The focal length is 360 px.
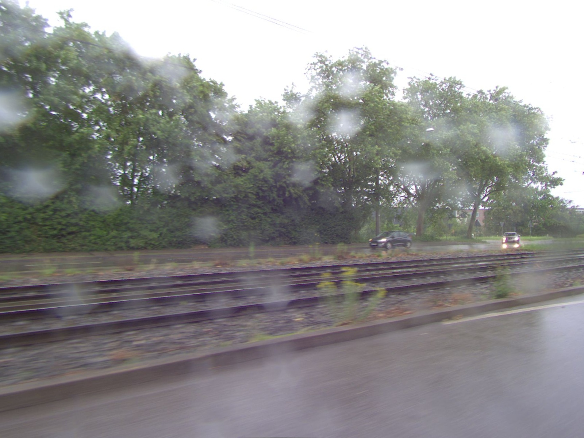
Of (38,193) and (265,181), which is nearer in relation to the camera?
(38,193)

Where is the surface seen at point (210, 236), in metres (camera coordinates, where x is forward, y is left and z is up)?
(27.02, 6.15, -1.27)

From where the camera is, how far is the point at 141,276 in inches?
372

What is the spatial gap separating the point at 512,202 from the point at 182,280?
87.2m

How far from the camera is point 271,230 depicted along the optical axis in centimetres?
3037

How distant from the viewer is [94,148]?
69.2 feet

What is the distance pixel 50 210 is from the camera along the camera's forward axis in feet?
69.2

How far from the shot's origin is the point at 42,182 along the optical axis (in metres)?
21.9

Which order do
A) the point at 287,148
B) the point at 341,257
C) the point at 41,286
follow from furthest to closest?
the point at 287,148 > the point at 341,257 > the point at 41,286

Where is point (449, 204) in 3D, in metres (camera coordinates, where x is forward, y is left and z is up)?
(53.06, -22.84, 1.98)

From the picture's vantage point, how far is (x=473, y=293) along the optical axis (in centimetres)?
741

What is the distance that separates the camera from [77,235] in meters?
22.0

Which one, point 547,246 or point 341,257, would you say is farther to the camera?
point 547,246

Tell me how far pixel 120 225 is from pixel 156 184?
3.60m

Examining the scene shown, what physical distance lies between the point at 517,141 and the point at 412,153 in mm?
16822

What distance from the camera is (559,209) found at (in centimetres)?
8058

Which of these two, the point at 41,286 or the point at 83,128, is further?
the point at 83,128

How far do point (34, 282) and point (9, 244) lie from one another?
15028 millimetres

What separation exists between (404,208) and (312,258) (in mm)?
37565

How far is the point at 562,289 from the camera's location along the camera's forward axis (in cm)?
779

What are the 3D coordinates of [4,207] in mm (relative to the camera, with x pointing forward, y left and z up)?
(19961, 16339, 650)

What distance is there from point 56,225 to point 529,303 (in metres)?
23.4

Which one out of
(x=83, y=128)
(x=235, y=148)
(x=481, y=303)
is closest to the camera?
(x=481, y=303)
